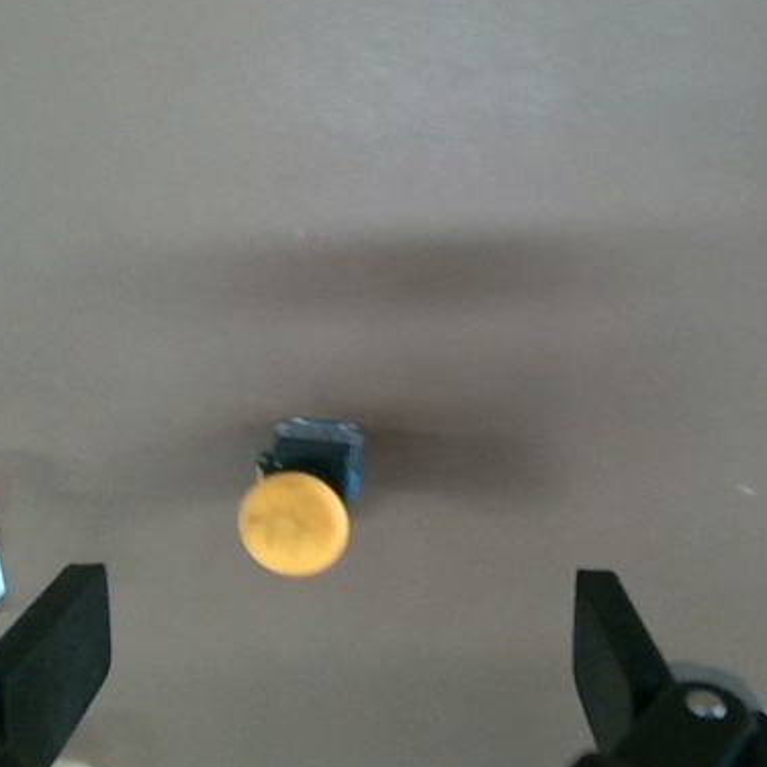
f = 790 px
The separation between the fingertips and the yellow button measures 0.125 m.
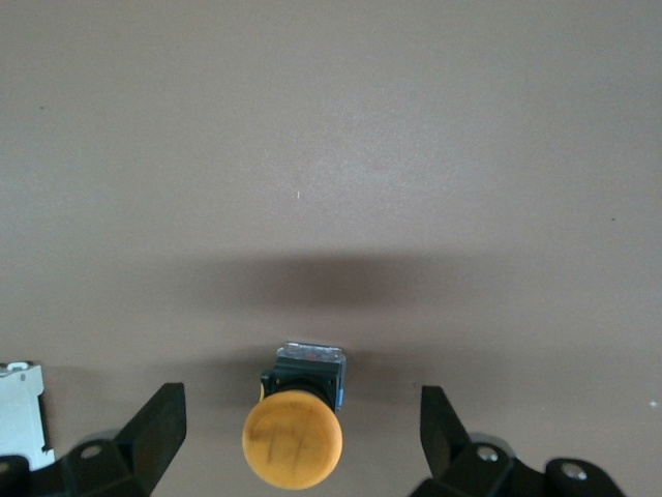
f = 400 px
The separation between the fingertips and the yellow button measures 0.016 m.
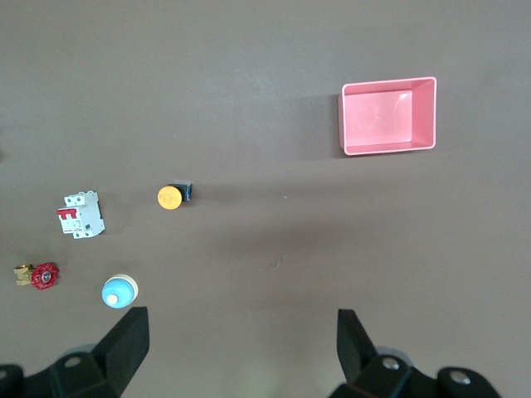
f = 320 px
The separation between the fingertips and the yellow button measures 0.394 m.
